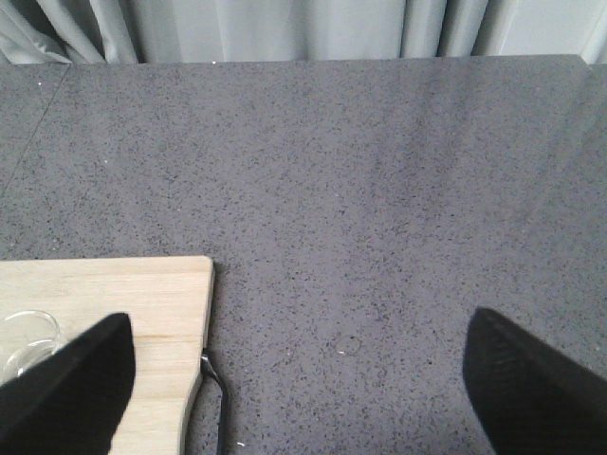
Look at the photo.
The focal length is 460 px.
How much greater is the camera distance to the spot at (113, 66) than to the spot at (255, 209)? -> Approximately 16.1 cm.
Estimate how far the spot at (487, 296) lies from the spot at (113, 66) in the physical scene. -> Close to 52.7 cm.
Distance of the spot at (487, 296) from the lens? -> About 38.4 cm from the camera.
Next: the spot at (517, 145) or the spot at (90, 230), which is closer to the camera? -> The spot at (90, 230) is in front.
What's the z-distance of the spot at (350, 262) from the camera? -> Somewhere near 40.6 cm.
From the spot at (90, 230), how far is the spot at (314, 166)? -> 22.4 cm or so.
